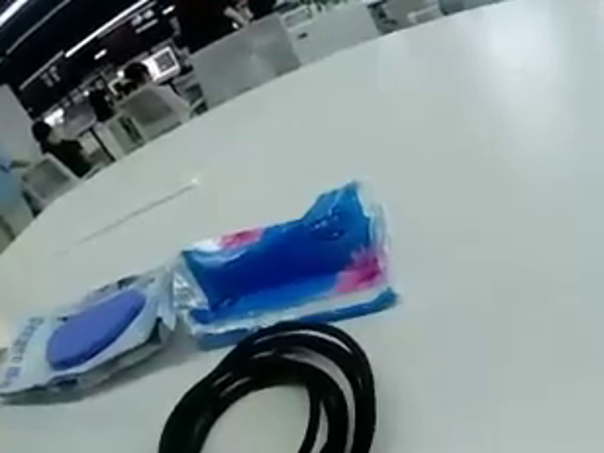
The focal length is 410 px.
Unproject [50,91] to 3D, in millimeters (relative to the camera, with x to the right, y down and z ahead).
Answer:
(-2220, -1373, 3204)

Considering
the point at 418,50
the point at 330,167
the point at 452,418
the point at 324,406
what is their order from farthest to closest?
1. the point at 418,50
2. the point at 330,167
3. the point at 324,406
4. the point at 452,418

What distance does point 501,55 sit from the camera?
508 mm

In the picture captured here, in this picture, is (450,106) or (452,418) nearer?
(452,418)

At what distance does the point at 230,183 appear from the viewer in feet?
1.583

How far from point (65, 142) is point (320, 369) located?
134.32 inches

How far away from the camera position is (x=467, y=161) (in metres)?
0.306

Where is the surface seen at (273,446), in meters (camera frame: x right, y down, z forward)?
(-0.009, 0.094, 0.162)

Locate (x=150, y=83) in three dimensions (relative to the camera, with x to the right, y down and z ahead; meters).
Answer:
(-1.019, -1.063, 2.712)

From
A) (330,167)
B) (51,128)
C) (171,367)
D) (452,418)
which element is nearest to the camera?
(452,418)

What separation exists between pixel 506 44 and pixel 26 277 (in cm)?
88.0

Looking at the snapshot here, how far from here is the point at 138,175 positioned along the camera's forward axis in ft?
2.588

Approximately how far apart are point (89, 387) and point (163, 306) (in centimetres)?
8.7

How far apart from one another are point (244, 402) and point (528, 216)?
7.71 inches

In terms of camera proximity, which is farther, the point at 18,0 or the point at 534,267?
the point at 18,0

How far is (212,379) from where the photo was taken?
20.1 cm

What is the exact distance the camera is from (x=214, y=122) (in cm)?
87.9

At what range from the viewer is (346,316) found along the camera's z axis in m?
0.216

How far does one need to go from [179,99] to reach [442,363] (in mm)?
2976

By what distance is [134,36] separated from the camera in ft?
10.378

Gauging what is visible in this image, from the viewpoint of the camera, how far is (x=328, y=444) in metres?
0.143

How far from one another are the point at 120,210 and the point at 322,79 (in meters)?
0.455

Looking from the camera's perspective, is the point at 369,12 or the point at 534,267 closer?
the point at 534,267
